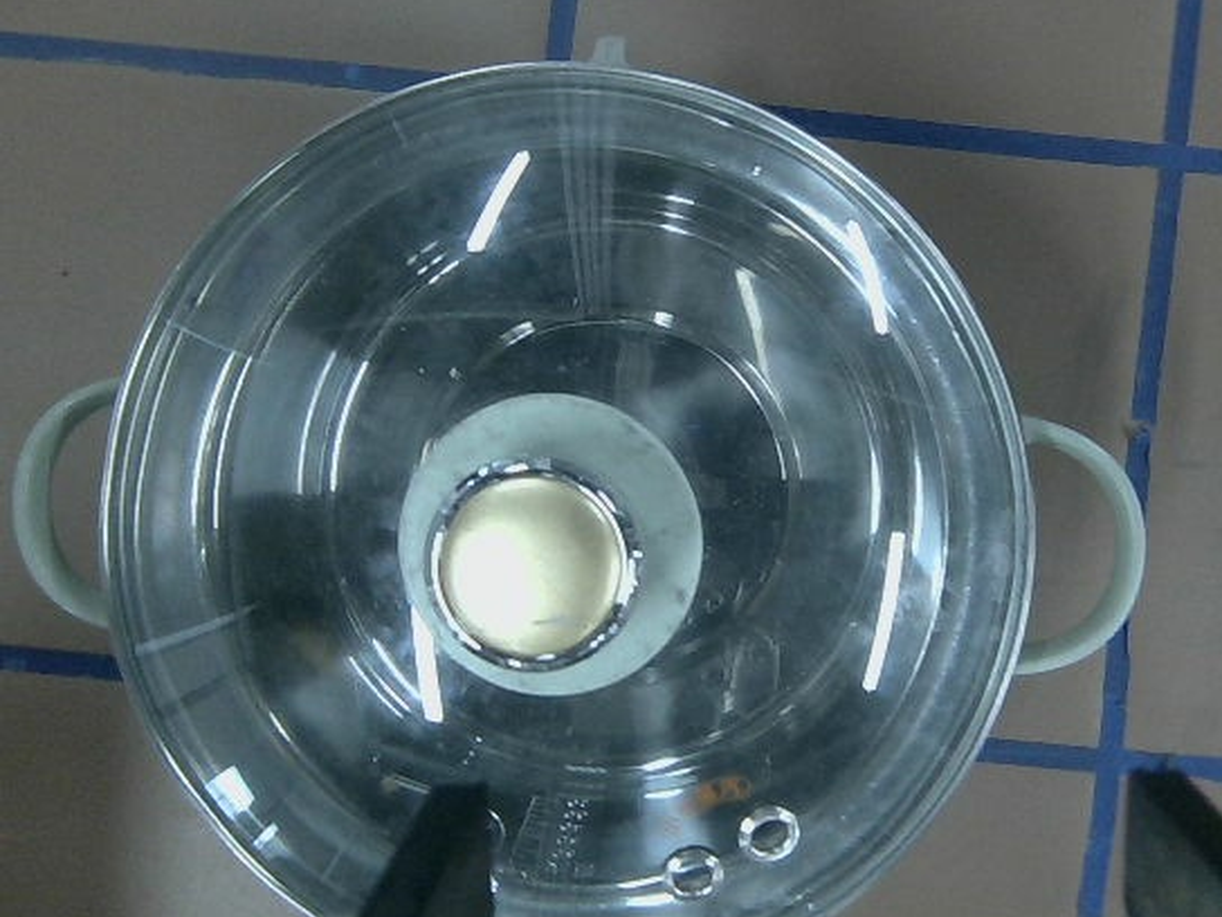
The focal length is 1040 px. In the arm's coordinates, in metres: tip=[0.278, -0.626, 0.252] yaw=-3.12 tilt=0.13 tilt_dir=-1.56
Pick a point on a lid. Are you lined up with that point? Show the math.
Lid: pixel (567, 448)
Where the gripper would land: (757, 589)
Gap right in the image ≈ -0.047 m
Gap up in the image ≈ 0.056 m
Image right, in the arm's axes = (cos(yaw), sin(yaw)) = (cos(-3.12), sin(-3.12)) = (-1.000, -0.022)
Image up, in the arm's axes = (-sin(yaw), cos(yaw)) = (0.022, -1.000)
Move = gap right * image right + gap up * image up = -0.047 * (-1.000, -0.022) + 0.056 * (0.022, -1.000) = (0.048, -0.055) m
Target = tip + move = (0.278, -0.626) + (0.048, -0.055) = (0.326, -0.681) m
Distance to move = sqrt(0.048^2 + (-0.055)^2) = 0.073 m
Lined up (within 0.02 m)? 0.073 >= 0.02, so no
